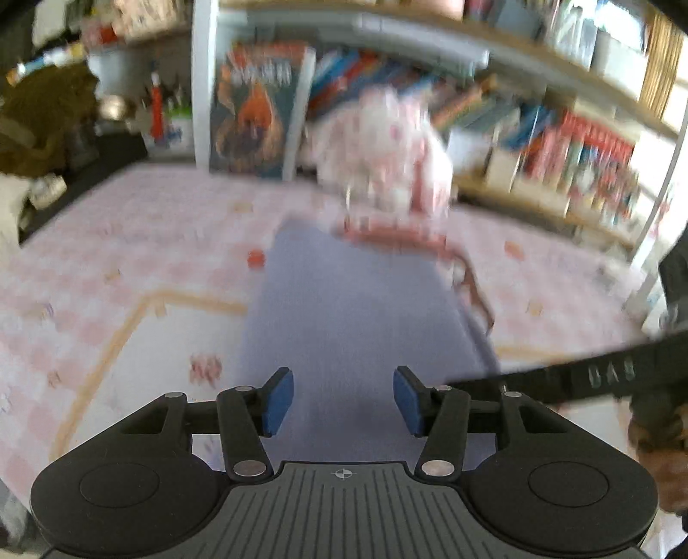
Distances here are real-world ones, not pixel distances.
The straight-line distance between point (x=375, y=127) and point (x=559, y=237) is 40.6 cm.
The straight-line distance between point (x=92, y=142) and point (x=477, y=339) is 73.7 cm.
The straight-line distance between point (x=443, y=131) and point (x=361, y=63) is 19.8 cm.
The distance between the lens and point (x=92, y=142) is 44.5 cm.
Measured from the camera, the farther of point (x=534, y=336) and point (x=559, y=237) is point (x=559, y=237).
